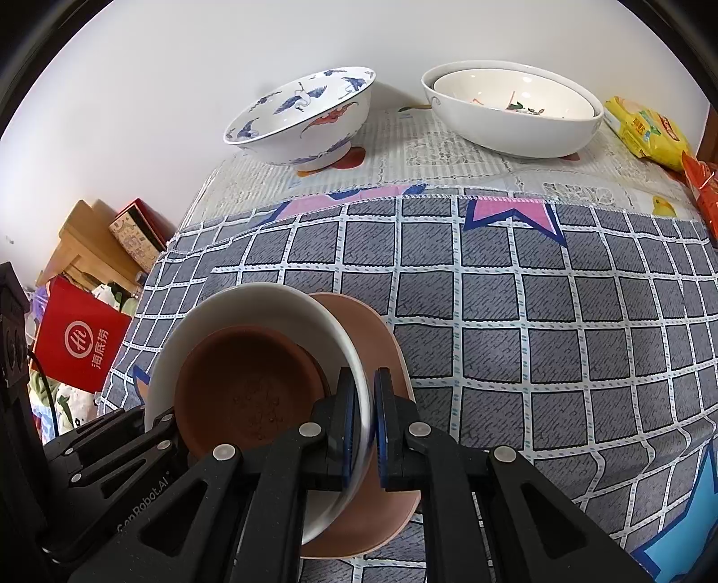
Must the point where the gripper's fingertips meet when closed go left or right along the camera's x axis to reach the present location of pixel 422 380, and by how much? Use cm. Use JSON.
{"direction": "right", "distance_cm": 3.1}

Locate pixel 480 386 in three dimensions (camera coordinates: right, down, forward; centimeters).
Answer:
(6.4, 4.4, 13.8)

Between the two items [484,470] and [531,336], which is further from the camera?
[531,336]

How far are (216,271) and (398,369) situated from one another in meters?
0.184

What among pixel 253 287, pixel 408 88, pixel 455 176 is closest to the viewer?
pixel 253 287

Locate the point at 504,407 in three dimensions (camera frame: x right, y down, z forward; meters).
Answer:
(0.076, 0.055, 0.129)

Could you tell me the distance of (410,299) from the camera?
0.177 metres

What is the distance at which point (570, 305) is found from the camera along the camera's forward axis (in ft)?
0.475

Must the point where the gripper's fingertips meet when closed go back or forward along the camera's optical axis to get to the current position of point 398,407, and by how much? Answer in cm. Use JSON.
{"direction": "back", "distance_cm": 3.6}

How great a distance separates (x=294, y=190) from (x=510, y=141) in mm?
220

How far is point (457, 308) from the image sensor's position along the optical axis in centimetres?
16.6

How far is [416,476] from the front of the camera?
6.5 cm

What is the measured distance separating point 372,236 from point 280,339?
112 millimetres

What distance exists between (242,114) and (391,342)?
0.336m

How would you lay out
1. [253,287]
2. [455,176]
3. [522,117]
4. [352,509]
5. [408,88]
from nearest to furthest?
[352,509]
[253,287]
[522,117]
[455,176]
[408,88]

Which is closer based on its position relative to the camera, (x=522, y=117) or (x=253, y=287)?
(x=253, y=287)

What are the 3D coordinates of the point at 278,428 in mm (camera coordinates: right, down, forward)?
(-39, 55, 112)

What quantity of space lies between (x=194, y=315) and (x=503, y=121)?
0.830ft

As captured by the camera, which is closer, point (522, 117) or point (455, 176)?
point (522, 117)

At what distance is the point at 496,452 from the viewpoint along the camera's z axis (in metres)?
0.066

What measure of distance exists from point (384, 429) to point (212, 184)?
420 mm

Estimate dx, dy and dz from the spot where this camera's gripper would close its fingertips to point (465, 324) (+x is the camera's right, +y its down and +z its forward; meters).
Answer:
(0.060, -0.025, 0.031)

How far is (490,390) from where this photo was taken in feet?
0.446

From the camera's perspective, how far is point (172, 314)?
0.229m

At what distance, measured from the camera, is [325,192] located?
0.847 ft

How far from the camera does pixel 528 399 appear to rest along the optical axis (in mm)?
128

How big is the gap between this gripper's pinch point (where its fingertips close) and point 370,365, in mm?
8
